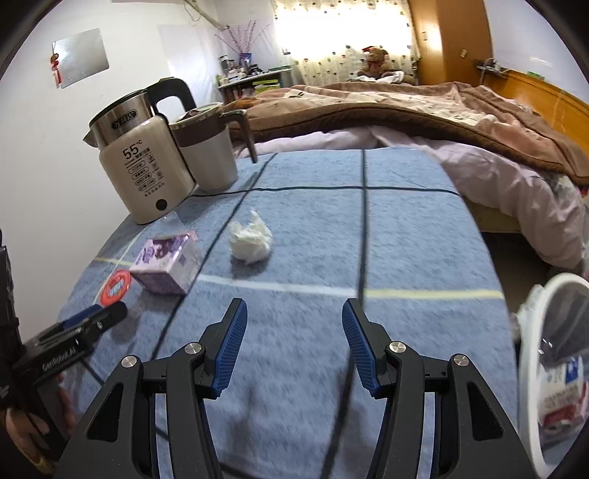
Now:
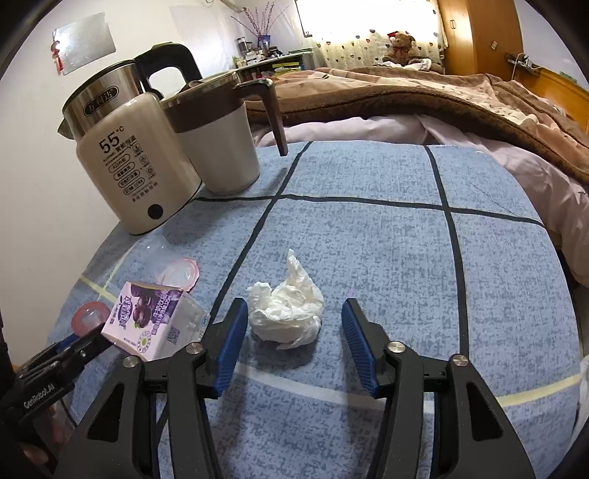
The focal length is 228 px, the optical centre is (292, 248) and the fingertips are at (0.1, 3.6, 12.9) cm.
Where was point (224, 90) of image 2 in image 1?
[214, 118]
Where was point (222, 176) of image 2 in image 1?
[211, 178]
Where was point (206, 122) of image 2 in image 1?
[201, 140]
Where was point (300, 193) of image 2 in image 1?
[264, 187]
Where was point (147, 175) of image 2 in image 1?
[157, 177]
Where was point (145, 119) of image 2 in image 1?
[156, 136]
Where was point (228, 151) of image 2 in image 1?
[216, 160]
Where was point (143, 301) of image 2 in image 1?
[162, 246]
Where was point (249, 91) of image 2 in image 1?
[231, 119]
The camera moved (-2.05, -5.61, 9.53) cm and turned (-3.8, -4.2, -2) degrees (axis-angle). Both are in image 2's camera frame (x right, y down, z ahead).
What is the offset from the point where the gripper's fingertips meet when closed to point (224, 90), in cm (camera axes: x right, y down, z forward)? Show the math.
In image 1: (214, 118)
Lens distortion: too large to triangulate
Estimated depth ≈ 16.8 cm
Right of the camera ≈ -6.4 cm
Down from the camera ≈ -14.8 cm
From the fingertips = (right, down, depth) - fingertips = (-6.4, -14.8, 16.8) - (0.1, 3.6, 12.9) = (-6.5, -18.4, 3.9) cm
Would the fingertips close on that exact spot? no
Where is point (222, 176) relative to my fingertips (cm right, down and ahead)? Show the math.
In image 1: (211, 178)
Lens distortion: too large to triangulate
Estimated depth ≈ 23.5 cm
Right of the camera ≈ -7.8 cm
Down from the camera ≈ -7.9 cm
From the fingertips = (right, down, depth) - fingertips = (-7.8, -7.9, 23.5) - (0.1, 3.6, 12.9) = (-7.9, -11.5, 10.6) cm
Would the fingertips close on that exact spot? no
